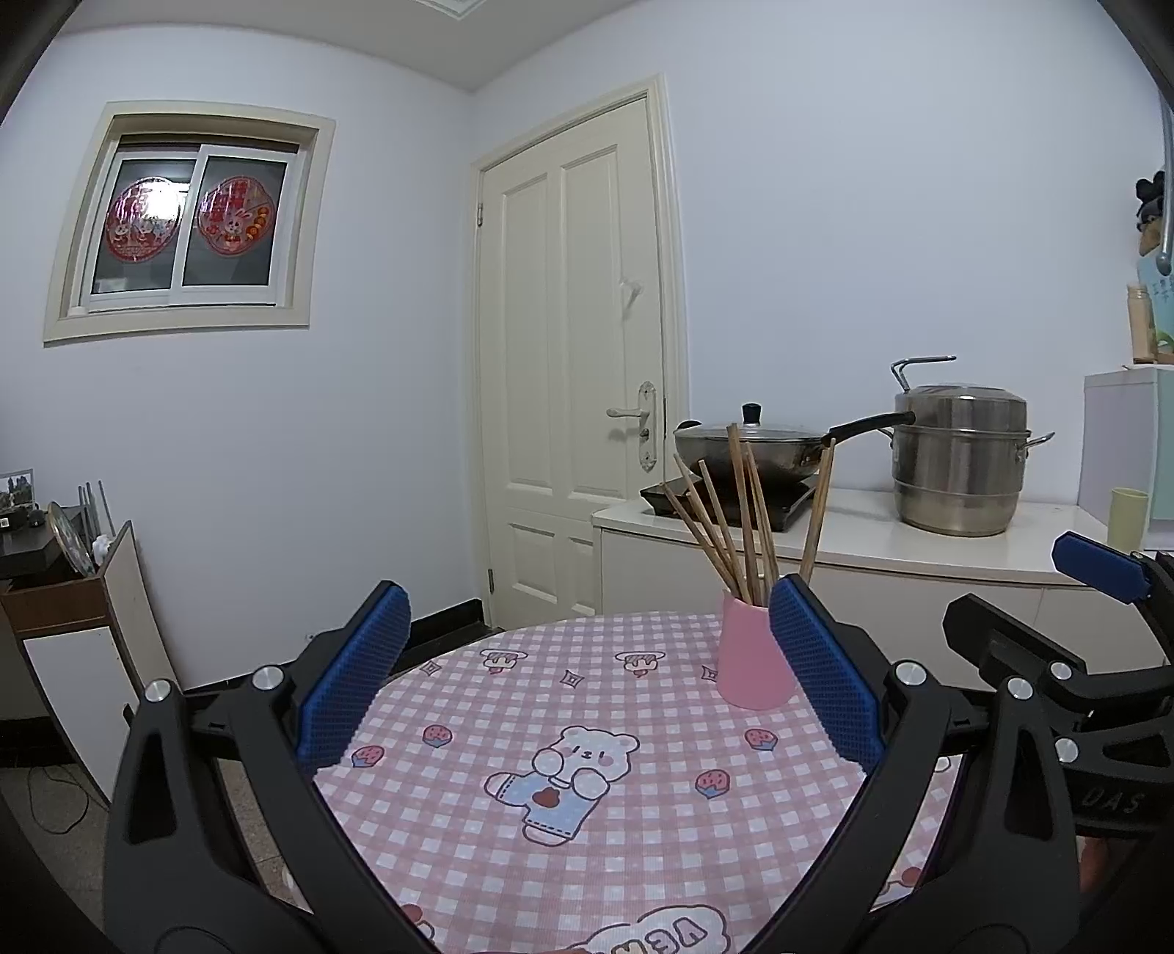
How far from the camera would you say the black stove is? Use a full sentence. The black stove sits 669 mm from the camera.
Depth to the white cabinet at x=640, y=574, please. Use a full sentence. The camera depth at the white cabinet at x=640, y=574 is 762 mm.
